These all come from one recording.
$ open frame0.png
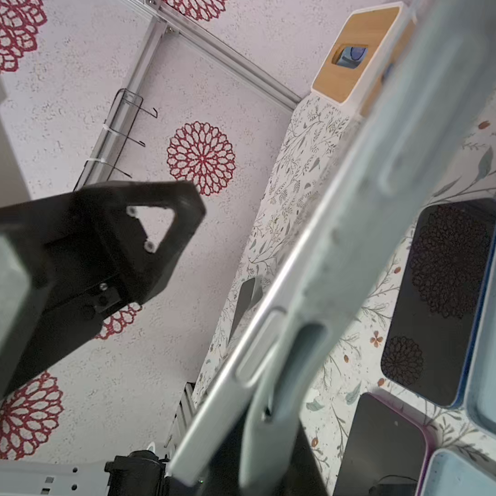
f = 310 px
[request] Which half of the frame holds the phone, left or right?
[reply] Right.
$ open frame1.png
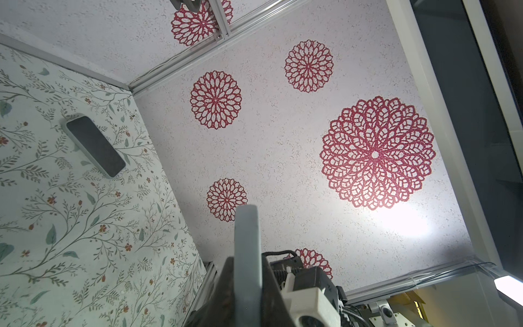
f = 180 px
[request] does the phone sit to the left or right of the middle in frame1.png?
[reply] Left.
